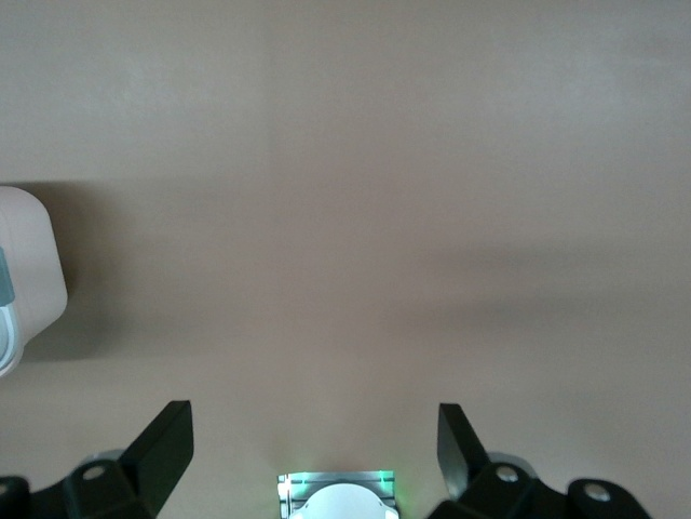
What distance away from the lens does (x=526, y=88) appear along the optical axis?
21.72 inches

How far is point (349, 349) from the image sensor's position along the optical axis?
64.4 centimetres

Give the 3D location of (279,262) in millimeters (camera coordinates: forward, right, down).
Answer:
(605, -100, 1)

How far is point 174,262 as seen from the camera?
60.1 centimetres

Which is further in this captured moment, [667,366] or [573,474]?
[573,474]

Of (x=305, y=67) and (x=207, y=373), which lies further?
(x=207, y=373)

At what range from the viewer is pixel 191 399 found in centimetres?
65.9

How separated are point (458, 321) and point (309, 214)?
276mm

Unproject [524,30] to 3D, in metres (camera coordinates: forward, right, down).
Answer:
(0.534, 0.227, -0.297)

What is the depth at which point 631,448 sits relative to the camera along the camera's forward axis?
0.702 metres

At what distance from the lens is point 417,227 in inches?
23.50

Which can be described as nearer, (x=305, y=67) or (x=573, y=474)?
(x=305, y=67)

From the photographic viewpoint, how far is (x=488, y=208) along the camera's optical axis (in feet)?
1.942

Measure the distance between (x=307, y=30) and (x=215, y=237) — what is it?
300 mm

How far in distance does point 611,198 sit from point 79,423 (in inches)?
34.83

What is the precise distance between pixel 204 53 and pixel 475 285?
1.605 ft

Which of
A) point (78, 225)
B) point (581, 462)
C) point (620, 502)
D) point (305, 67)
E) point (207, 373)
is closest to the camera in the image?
point (620, 502)

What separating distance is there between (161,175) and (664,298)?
76.3 centimetres

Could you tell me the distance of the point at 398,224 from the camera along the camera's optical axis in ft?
1.952

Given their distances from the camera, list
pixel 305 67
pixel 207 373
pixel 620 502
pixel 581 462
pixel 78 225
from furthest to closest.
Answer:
pixel 581 462, pixel 207 373, pixel 78 225, pixel 305 67, pixel 620 502

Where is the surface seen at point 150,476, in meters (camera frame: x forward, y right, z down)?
(0.118, -0.056, 0.061)

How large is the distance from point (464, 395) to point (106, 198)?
0.611 metres

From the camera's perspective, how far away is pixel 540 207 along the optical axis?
593 mm
